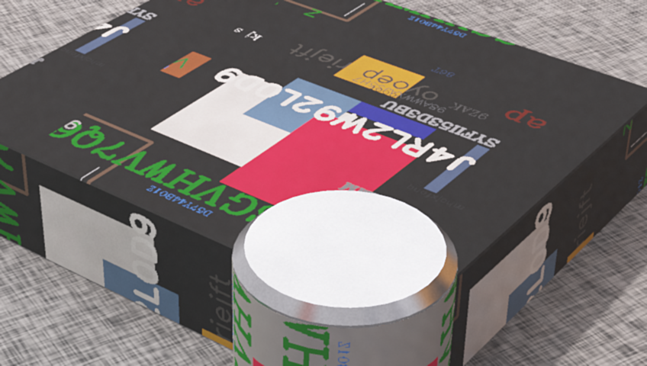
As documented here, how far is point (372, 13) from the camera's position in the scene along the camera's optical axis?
76.8cm

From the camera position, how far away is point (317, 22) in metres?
0.76

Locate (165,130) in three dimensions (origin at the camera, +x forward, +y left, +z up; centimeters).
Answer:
(66.7, 6.9, 2.3)

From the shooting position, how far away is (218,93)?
2.282 ft

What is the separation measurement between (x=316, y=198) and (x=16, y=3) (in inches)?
16.54

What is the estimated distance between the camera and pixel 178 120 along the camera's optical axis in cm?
67.5

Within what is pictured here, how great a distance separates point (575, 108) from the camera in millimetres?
691

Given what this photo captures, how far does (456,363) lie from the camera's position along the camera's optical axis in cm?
61.0

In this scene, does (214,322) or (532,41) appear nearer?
(214,322)

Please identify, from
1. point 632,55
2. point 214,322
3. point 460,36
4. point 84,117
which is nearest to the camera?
point 214,322

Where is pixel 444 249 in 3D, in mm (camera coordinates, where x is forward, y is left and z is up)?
(497, -39, -22)

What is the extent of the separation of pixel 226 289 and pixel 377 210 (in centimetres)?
11.3

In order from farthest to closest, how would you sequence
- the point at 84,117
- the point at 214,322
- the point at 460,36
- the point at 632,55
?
the point at 632,55, the point at 460,36, the point at 84,117, the point at 214,322

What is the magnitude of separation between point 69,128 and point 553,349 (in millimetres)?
229

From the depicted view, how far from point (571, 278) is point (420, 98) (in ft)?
0.35

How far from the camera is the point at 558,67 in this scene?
72.4 centimetres

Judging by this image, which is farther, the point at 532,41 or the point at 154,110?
the point at 532,41

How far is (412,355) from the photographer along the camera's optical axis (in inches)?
19.05

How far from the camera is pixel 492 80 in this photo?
71.2 cm

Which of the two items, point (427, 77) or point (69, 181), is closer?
point (69, 181)

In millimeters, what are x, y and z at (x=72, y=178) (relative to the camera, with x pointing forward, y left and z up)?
(636, 105, 2)

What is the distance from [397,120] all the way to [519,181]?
0.228 feet

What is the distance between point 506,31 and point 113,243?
320 millimetres
